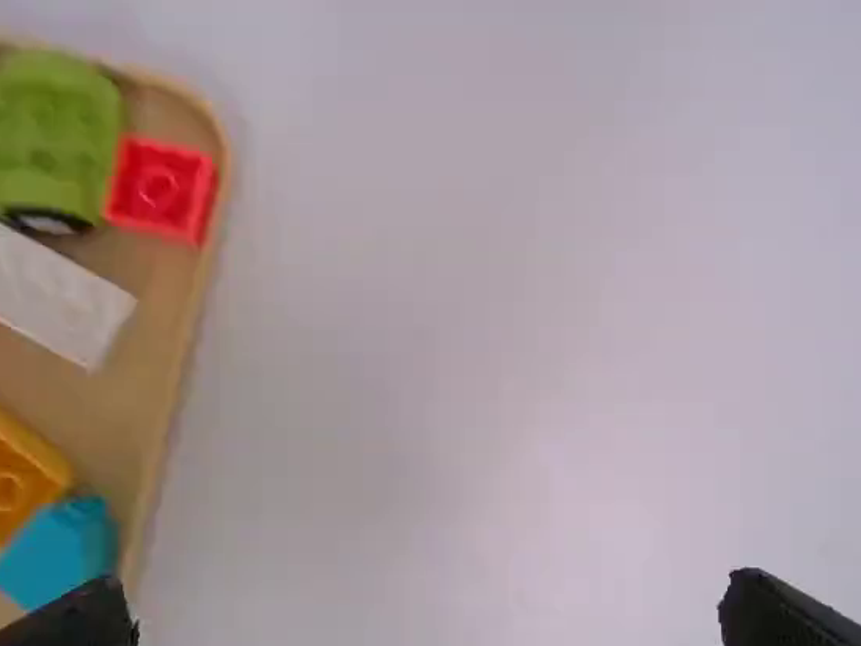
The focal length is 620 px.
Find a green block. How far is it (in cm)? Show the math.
Position in the image: (49, 134)
Edges: (9, 219), (18, 51)
Span in pixels = √((18 - 9)² + (219 - 51)²) = 168 px
Real span ≈ 5.9 cm
Distance from the camera = focal length × real span / span in pixels = 620 × 5.9 / 168 = 21.8 cm
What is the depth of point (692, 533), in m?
0.267
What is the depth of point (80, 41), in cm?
24.6
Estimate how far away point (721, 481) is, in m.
0.269
